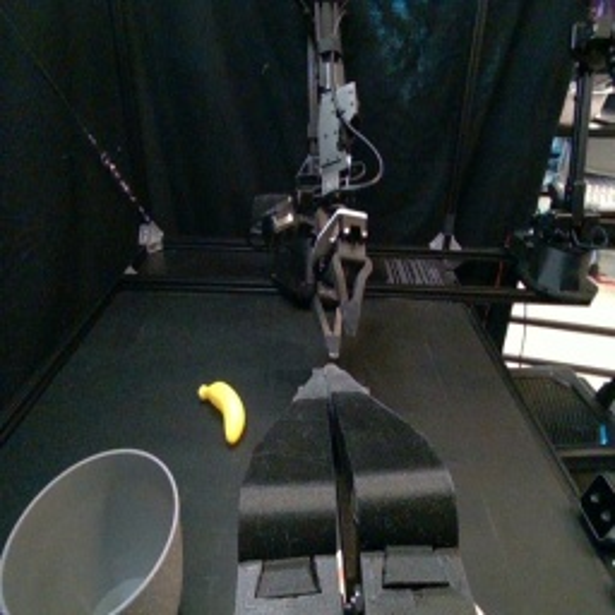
[request] How far is the surface at column 121, row 198 beyond the surface at column 49, row 135 as seen from the camera?
[reply] 22.0 cm
[request] How far is the surface at column 558, row 409 beyond the surface at column 61, row 402 as seen from the camera?
[reply] 21.5 cm
[request] If I'm looking through this camera, how far away is the surface at column 462, row 66?
[reply] 83.7 cm
[request] Estimate the camera's range to the surface at column 412, row 270.
[reply] 85.7 cm
[request] What depth would a depth sensor at the camera report for the surface at column 520, row 426?
[reply] 50.6 cm
[request] Compute the norm of the vector from the surface at column 49, row 135 to the surface at column 558, row 409.
[reply] 102.3 cm
[request] Please give distance of the surface at column 520, row 426 from the surface at column 462, row 66.
[reply] 62.5 cm
